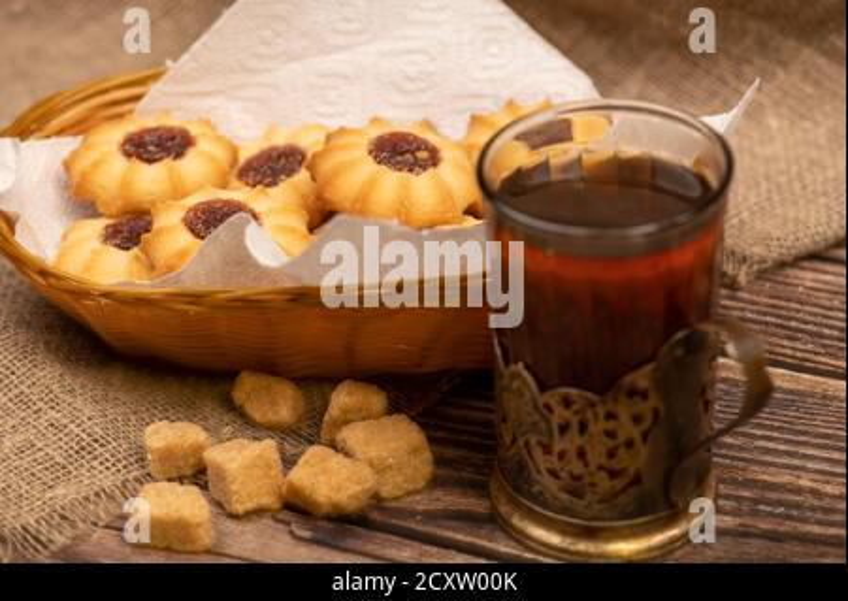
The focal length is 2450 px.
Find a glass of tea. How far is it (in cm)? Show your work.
Pixel: (611, 326)
Edge pixels: (607, 556), (611, 104)
Apparent size = √((611 - 607)² + (556 - 104)²) = 452 px
Real size ≈ 12.1 cm
Distance = focal length × real size / apparent size = 2450 × 12.1 / 452 = 65.6 cm
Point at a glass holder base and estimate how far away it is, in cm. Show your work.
Pixel: (590, 534)
Edge pixels: (498, 520), (688, 537)
Apparent size = √((688 - 498)² + (537 - 520)²) = 191 px
Real size ≈ 5.3 cm
Distance = focal length × real size / apparent size = 2450 × 5.3 / 191 = 68.0 cm
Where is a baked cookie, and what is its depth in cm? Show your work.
Pixel: (396, 174)
Edge pixels: (309, 161), (479, 191)
Apparent size = √((479 - 309)² + (191 - 161)²) = 173 px
Real size ≈ 5.2 cm
Distance = focal length × real size / apparent size = 2450 × 5.2 / 173 = 73.6 cm
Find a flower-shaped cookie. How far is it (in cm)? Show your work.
Pixel: (147, 162)
Edge pixels: (68, 176), (234, 149)
Apparent size = √((234 - 68)² + (176 - 149)²) = 168 px
Real size ≈ 5.3 cm
Distance = focal length × real size / apparent size = 2450 × 5.3 / 168 = 77.3 cm
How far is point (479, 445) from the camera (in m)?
0.723
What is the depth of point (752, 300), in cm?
79.6
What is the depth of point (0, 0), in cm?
93.2
